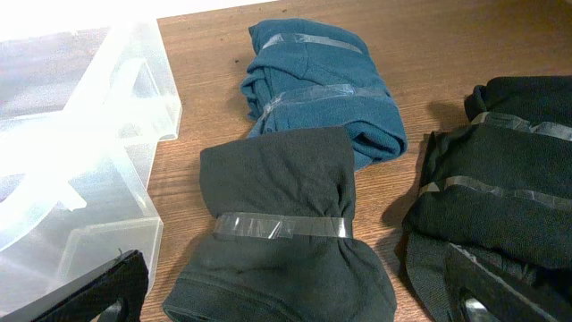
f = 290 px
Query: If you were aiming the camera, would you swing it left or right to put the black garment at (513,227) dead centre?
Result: Right.
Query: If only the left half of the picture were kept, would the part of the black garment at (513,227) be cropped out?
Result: Yes.
